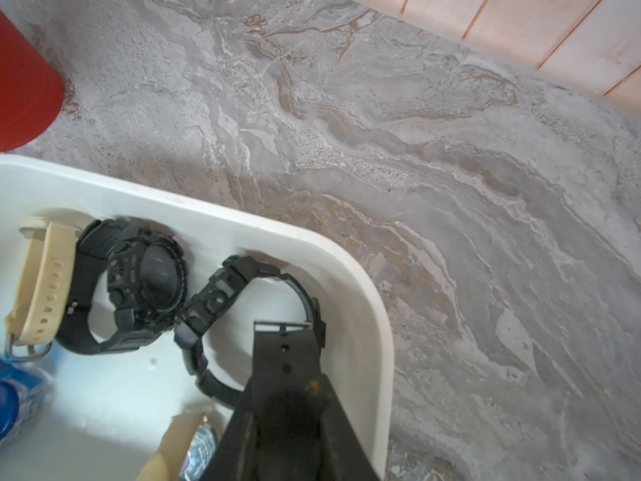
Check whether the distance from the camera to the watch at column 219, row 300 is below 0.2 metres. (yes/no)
Yes
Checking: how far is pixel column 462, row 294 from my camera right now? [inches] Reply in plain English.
Along the camera's viewing axis, pixel column 462, row 294 is 7.9 inches out.
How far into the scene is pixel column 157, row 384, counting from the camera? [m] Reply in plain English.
Pixel column 157, row 384 is at a depth of 0.158 metres.
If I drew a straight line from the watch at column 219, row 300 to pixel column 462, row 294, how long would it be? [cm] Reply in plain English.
Taking depth into account, the watch at column 219, row 300 and pixel column 462, row 294 are 16.4 centimetres apart.
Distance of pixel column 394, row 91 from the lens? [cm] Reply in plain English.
The camera is separated from pixel column 394, row 91 by 24.7 centimetres.
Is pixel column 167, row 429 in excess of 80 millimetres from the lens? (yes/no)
Yes
